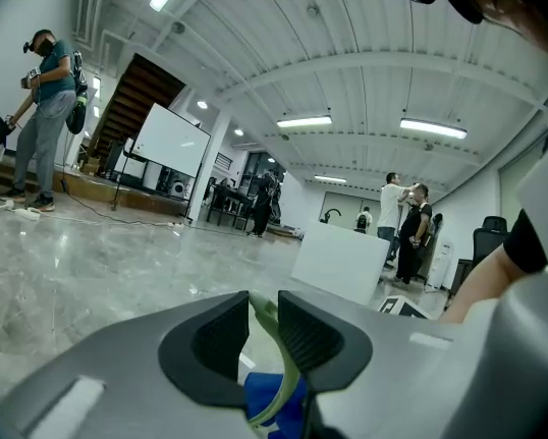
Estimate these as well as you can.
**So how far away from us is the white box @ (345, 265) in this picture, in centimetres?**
118.4 centimetres.

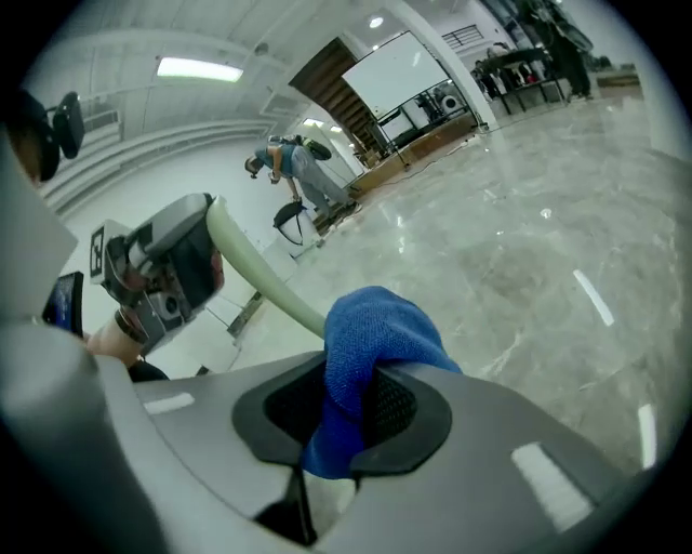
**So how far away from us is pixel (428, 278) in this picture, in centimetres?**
42.9 centimetres.

